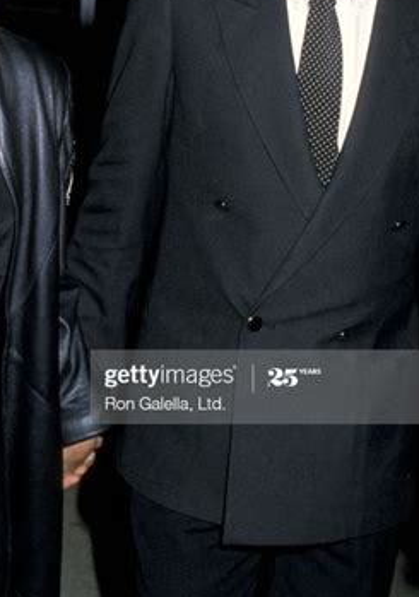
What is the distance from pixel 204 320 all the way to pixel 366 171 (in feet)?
1.37

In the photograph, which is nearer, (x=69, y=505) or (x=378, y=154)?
(x=378, y=154)

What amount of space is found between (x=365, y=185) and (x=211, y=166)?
0.29 metres

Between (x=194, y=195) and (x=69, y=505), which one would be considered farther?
(x=69, y=505)

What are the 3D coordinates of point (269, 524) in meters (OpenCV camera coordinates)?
(0.11, 0.43, 2.44)

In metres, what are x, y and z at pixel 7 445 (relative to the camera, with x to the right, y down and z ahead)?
(-0.39, 0.28, 2.42)

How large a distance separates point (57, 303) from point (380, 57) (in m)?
0.76

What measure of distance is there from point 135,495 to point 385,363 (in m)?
0.57

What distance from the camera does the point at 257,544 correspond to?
2456 millimetres

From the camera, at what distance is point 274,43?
2.27 metres

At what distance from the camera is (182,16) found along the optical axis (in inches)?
90.5

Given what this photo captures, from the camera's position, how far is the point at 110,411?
258cm

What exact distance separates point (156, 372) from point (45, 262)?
0.32 metres

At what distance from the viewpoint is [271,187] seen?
228 cm

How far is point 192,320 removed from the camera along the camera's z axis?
2.41 meters

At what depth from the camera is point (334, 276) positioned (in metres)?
2.33

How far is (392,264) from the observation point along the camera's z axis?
2.40m

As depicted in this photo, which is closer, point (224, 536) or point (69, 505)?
point (224, 536)

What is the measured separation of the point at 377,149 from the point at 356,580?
882mm

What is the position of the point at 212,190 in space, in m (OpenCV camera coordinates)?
(0.01, -0.20, 2.32)

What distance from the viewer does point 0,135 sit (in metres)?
2.29
